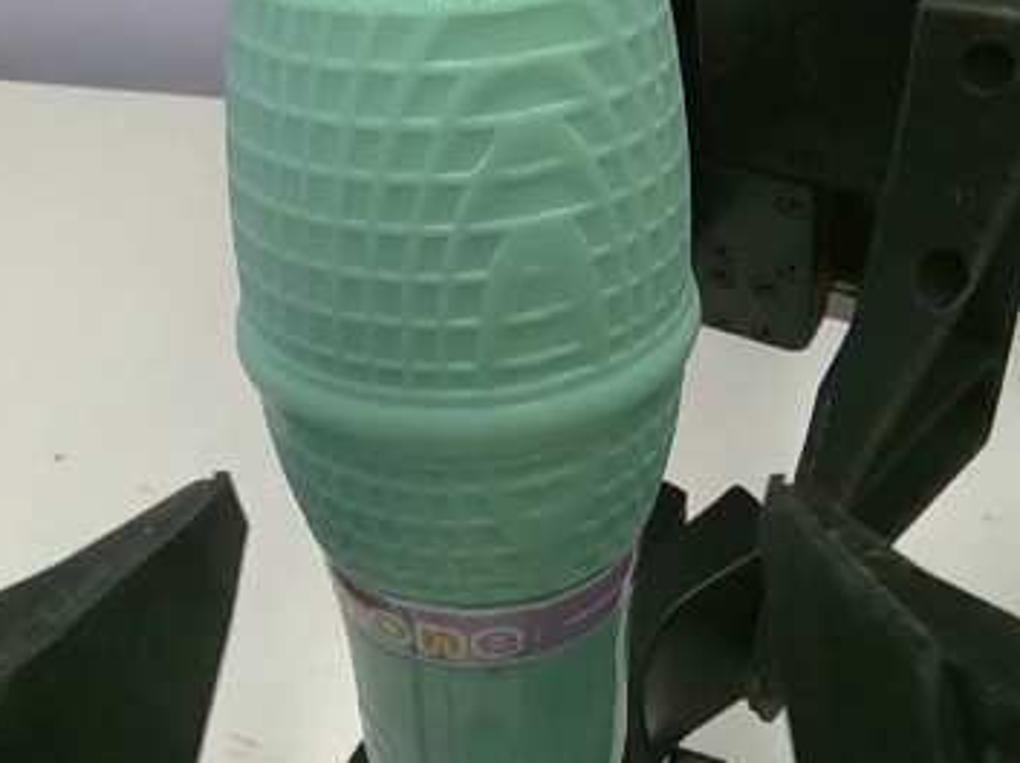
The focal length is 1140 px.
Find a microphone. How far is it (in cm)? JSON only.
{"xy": [460, 125], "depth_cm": 8.9}
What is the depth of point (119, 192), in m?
0.661
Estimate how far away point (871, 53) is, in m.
0.181
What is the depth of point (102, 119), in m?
0.694
